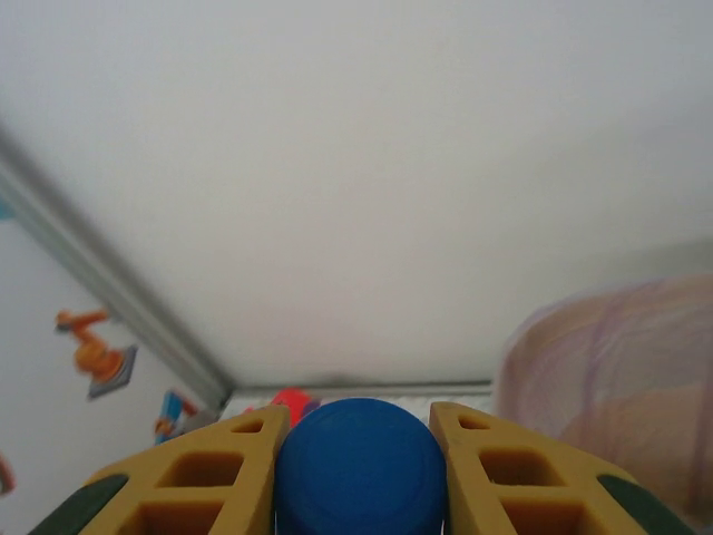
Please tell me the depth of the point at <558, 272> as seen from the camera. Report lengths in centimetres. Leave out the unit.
52.4
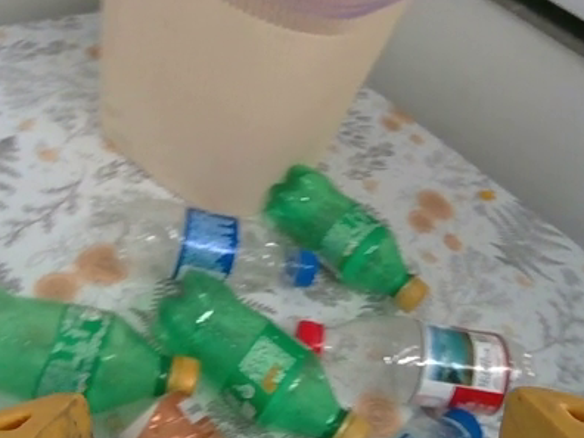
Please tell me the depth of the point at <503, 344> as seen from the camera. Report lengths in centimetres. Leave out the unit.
43.0
